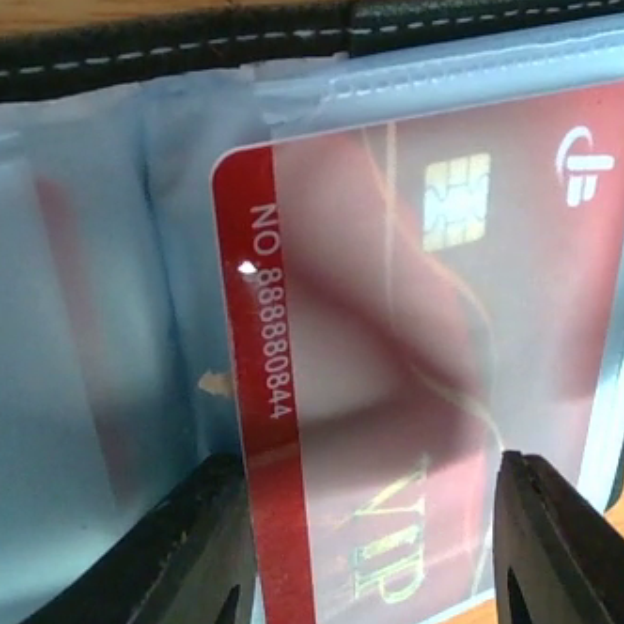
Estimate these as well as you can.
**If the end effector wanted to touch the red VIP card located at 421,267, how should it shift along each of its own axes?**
Right by 5mm / up by 29mm / forward by 8mm

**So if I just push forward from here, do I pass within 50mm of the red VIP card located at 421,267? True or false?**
True

